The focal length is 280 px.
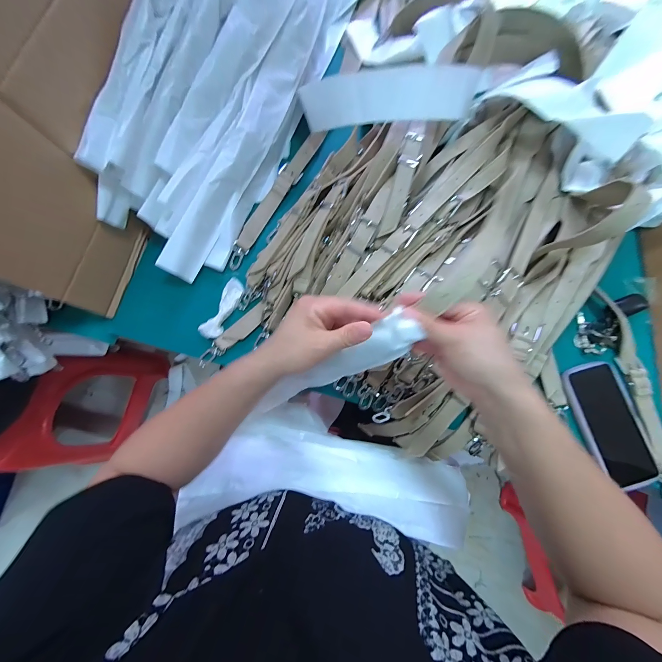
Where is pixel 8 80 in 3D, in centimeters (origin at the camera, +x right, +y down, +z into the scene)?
(-32.8, -25.5, 28.6)

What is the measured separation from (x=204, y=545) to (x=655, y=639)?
334 millimetres

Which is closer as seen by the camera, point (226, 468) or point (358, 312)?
point (358, 312)

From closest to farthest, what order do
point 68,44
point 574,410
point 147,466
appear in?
1. point 147,466
2. point 68,44
3. point 574,410

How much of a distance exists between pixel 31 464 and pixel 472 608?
1113mm

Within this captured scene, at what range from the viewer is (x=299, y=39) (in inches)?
17.89

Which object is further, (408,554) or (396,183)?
(396,183)

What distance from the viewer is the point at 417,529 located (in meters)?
0.39

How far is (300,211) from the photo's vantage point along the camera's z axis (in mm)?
412

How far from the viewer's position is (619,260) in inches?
19.26

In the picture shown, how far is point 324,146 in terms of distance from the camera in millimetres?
505

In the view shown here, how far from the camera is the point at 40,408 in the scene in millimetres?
703

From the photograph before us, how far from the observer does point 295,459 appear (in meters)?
0.39

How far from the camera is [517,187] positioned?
0.46 m

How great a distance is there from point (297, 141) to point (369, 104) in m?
0.17

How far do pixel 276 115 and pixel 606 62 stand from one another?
2.012 feet

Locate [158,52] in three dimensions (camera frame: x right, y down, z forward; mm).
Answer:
(-218, -352, 356)

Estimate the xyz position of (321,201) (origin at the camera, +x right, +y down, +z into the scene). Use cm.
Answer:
(-1.3, -19.1, 41.5)

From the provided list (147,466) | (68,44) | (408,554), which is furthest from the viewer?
(68,44)

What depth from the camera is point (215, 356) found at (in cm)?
42.3

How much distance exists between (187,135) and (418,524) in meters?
0.63

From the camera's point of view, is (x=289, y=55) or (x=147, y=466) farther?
(x=289, y=55)

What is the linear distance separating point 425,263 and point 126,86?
1.462 ft
